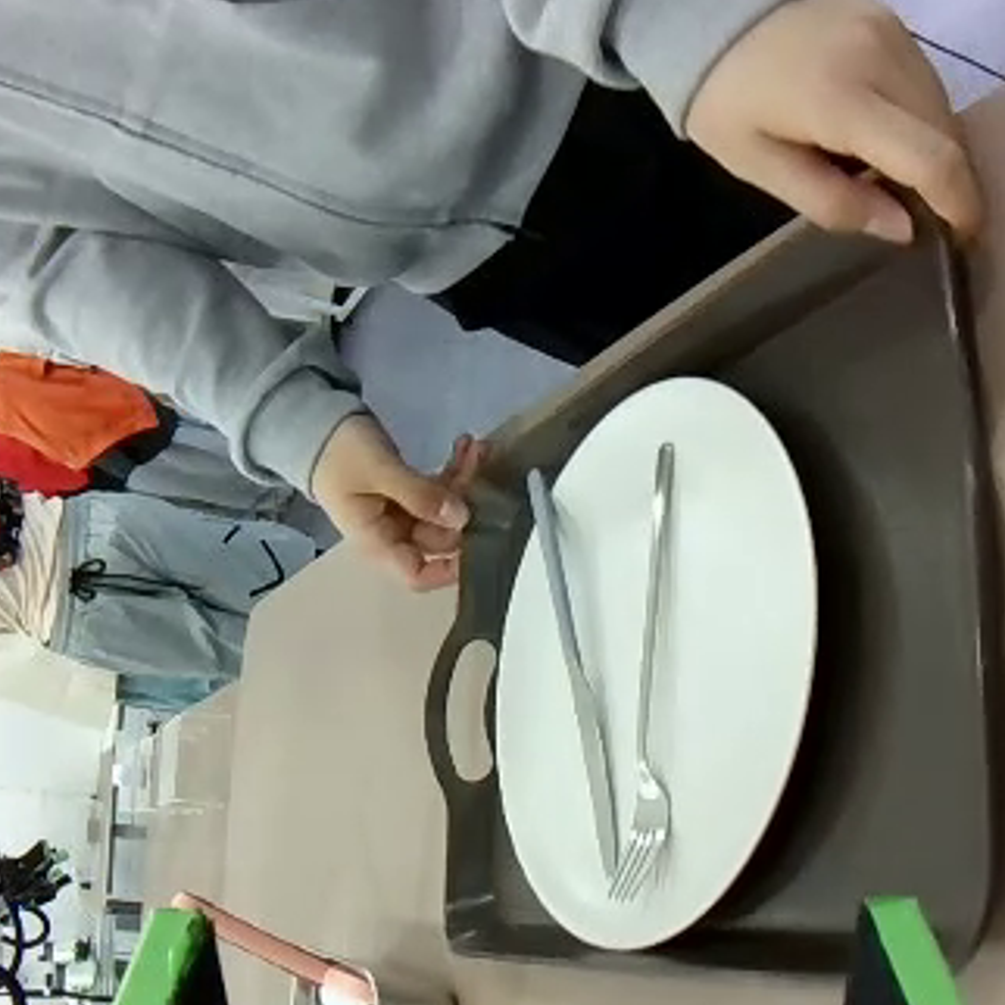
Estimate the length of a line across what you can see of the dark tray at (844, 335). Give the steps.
Real size ≈ 30.4 cm
Edges: (711, 282), (711, 965)
Apparent size = 965 − 282 = 683 px
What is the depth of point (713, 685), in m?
0.465
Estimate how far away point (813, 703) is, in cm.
42.9
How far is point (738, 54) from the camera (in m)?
0.368
